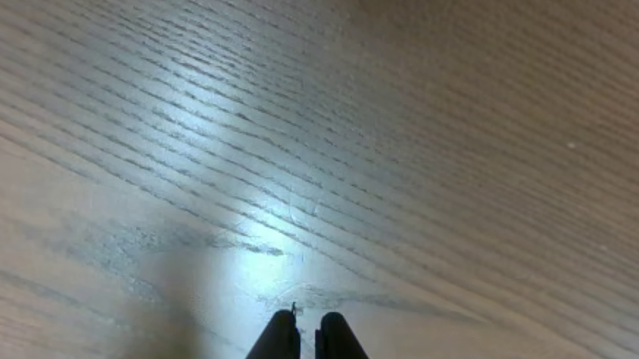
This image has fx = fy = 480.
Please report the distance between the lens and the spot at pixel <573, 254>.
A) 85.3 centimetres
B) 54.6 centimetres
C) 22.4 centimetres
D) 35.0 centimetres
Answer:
C)
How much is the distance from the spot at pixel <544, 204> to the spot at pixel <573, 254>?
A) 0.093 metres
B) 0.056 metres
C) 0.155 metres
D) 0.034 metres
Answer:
D)
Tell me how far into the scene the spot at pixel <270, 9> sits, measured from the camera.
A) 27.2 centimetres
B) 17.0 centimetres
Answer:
B)
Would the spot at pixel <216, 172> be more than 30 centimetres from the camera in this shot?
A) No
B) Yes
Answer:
A)
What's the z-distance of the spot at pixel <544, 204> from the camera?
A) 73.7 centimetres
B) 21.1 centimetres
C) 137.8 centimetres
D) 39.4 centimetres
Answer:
B)
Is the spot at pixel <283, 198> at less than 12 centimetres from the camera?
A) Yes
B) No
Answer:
B)
